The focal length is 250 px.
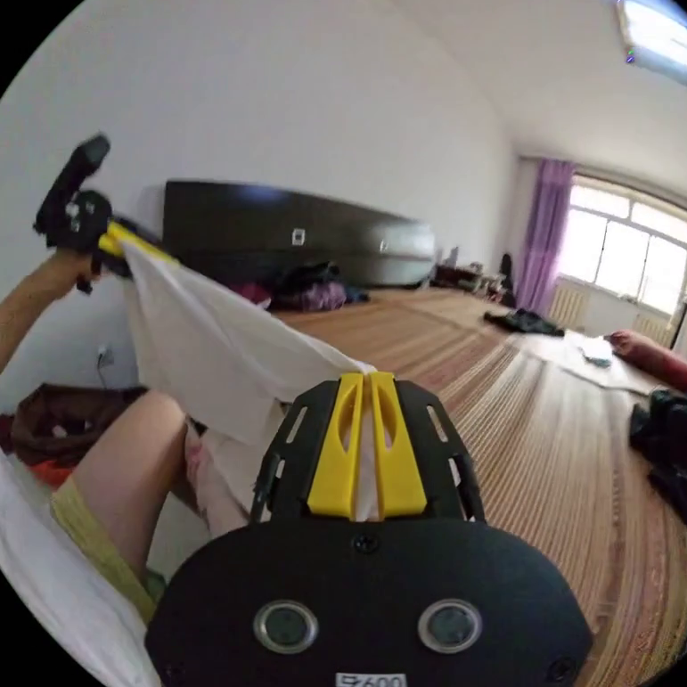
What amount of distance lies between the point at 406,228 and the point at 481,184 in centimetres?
152.0

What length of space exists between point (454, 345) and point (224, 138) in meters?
1.43

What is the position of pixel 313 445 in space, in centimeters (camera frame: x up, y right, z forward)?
(-3.2, -1.0, 7.7)

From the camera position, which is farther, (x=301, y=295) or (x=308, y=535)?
(x=301, y=295)

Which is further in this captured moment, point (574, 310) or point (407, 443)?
point (574, 310)

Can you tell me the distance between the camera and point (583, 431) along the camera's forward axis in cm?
38.3

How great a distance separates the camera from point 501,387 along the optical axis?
1.875 ft

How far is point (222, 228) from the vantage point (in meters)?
1.06

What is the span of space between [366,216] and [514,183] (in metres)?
3.06

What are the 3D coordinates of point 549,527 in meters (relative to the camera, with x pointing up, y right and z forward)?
(-0.266, 0.283, 0.216)

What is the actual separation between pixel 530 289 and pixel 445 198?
6.915ft

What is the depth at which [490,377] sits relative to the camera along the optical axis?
62.0 cm

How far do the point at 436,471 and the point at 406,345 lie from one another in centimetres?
74.7

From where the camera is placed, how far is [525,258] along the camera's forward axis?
9.654 feet

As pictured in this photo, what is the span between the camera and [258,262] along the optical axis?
120.5 centimetres

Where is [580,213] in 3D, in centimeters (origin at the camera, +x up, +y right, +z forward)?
(187.1, 328.0, 221.3)

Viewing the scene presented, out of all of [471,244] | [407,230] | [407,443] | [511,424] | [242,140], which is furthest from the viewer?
[471,244]

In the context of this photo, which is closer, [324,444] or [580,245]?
[324,444]

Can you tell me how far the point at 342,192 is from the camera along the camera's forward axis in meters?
1.41

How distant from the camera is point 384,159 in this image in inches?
57.78

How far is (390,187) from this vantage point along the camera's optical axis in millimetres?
1593

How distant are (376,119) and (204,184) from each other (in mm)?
1211

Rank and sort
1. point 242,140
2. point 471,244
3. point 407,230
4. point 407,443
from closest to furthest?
point 407,443 < point 242,140 < point 407,230 < point 471,244
